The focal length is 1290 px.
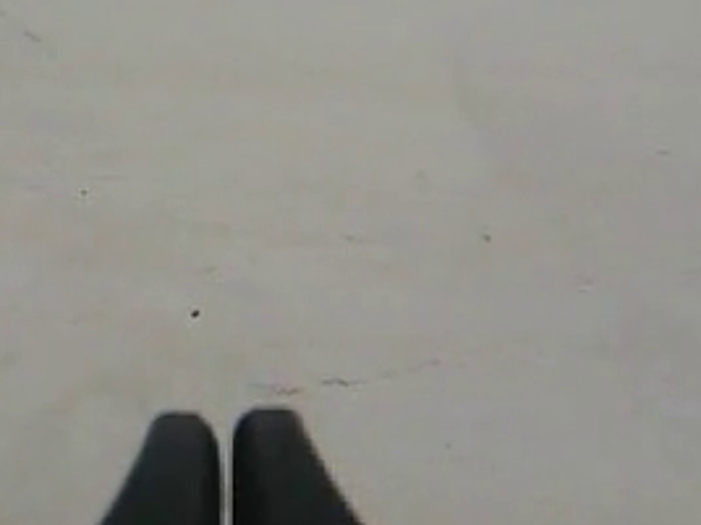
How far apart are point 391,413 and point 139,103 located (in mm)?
160

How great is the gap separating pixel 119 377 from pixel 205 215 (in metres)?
0.073

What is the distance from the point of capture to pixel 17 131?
429mm

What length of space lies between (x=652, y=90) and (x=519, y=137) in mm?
65

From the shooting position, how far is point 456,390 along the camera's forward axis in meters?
0.362

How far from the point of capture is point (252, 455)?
107 millimetres

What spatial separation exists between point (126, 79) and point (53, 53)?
32 mm

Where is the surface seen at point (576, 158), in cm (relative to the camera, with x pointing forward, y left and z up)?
(45.2, -7.8, 3.6)

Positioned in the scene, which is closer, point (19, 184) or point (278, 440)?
point (278, 440)

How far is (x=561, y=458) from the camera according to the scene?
1.147 feet

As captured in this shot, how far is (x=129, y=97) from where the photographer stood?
45.0cm

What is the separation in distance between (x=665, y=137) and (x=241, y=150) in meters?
0.151

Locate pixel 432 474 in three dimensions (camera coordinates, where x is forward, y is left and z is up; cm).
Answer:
(34.0, -2.1, -5.4)

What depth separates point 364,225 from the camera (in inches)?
16.20

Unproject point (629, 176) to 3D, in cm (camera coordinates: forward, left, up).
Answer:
(44.7, -9.4, 3.0)

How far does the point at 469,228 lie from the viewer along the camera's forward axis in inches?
16.38

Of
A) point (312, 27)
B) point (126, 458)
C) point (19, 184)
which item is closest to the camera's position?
point (126, 458)

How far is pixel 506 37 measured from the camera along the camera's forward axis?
1.663ft

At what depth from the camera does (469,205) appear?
0.425 m

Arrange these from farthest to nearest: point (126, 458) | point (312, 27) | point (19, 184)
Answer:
point (312, 27) > point (19, 184) > point (126, 458)

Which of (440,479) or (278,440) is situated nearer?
(278,440)

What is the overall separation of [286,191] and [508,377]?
0.098m
